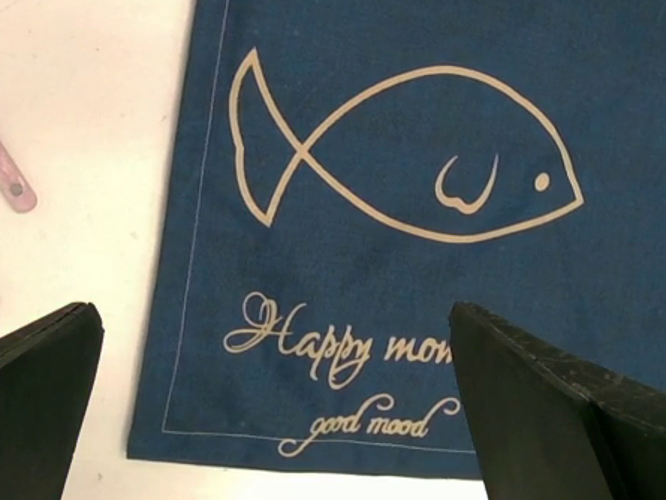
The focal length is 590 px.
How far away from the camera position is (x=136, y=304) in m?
0.326

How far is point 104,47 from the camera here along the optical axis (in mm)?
316

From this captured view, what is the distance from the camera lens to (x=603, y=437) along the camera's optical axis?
0.258ft

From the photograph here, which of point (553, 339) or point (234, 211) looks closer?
point (234, 211)

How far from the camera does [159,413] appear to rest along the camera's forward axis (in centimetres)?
32.8

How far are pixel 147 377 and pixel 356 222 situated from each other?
0.495 feet

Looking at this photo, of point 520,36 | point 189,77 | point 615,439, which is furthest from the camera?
point 520,36

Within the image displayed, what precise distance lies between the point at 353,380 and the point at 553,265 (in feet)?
0.486

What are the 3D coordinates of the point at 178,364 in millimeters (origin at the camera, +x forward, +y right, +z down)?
(329, -88, 65)

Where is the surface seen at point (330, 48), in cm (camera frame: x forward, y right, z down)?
(34.3, -0.2, -11.8)

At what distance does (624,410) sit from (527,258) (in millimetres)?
311

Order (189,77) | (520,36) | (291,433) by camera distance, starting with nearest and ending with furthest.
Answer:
(189,77) → (291,433) → (520,36)

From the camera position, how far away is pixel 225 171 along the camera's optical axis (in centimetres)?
33.2

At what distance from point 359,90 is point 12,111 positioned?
195mm

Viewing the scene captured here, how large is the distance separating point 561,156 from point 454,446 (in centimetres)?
19.6

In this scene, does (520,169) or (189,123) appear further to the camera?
(520,169)

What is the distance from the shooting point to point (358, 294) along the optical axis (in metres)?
0.354

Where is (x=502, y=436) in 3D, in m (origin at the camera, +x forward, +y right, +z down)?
(0.117, 0.033, 0.037)

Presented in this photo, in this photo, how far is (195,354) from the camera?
1.088ft

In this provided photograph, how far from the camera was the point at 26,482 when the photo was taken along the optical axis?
106mm

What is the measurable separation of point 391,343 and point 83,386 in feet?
0.811

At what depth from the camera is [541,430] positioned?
0.322ft

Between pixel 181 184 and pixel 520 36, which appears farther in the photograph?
pixel 520 36
